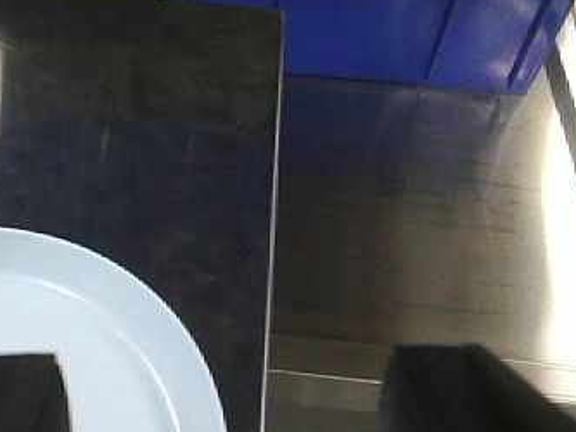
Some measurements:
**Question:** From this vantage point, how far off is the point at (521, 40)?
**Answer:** The picture puts the point at (521, 40) at a depth of 105.8 centimetres.

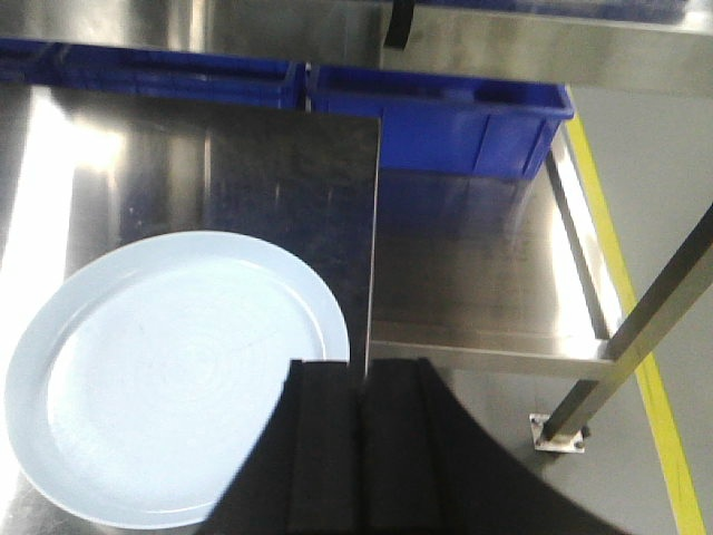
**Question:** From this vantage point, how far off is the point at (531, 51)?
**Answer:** The picture puts the point at (531, 51) at a depth of 47.5 centimetres.

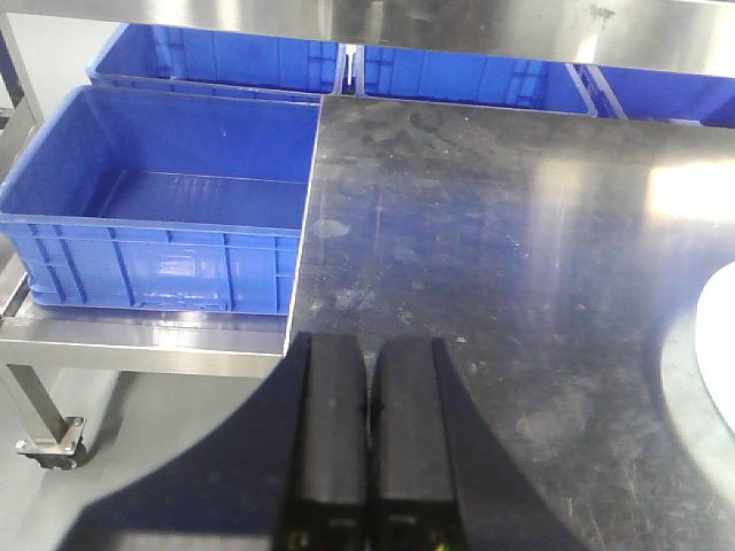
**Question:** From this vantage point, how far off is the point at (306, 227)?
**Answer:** The picture puts the point at (306, 227) at a depth of 37.2 centimetres.

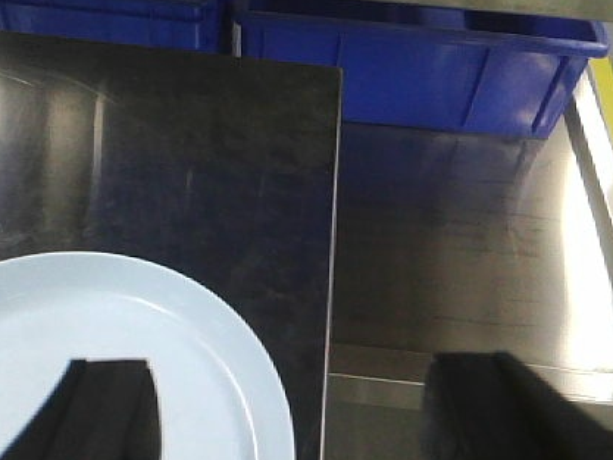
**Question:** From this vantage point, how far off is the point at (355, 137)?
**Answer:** The picture puts the point at (355, 137) at a depth of 109.1 centimetres.

